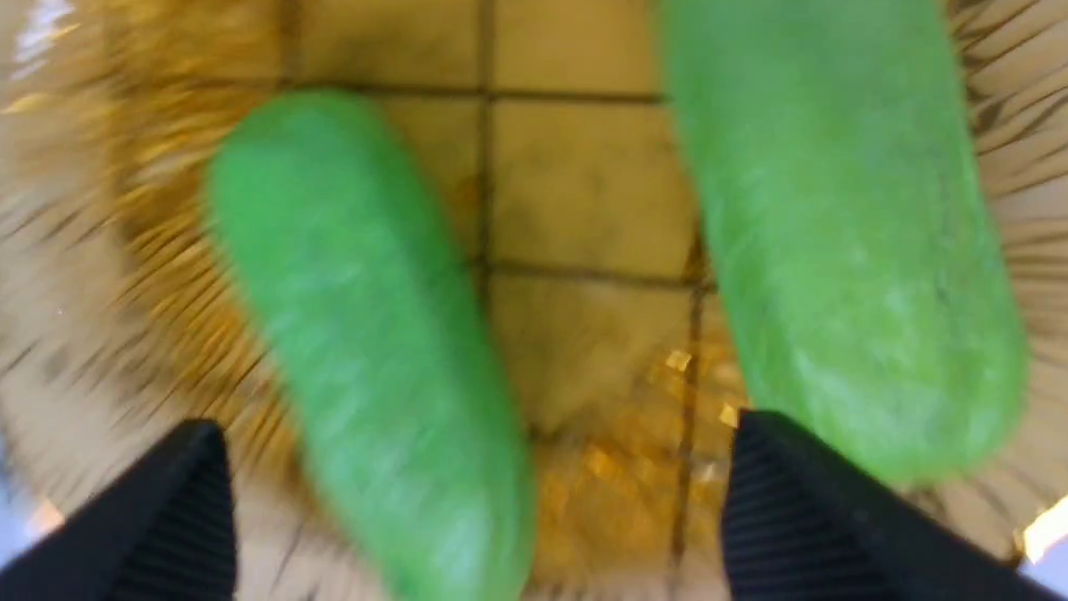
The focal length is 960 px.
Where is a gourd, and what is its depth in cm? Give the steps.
Location: (349, 272)
Edge pixels: (286, 392), (482, 314)
Size in pixels = sqrt((482 - 286)^2 + (392 - 314)^2) = 211 px
Actual size ≈ 4.3 cm
Distance = focal length * actual size / size in pixels = 960 * 4.3 / 211 = 19.6 cm
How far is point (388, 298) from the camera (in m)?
0.18
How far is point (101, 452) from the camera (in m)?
0.27
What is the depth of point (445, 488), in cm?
18.7
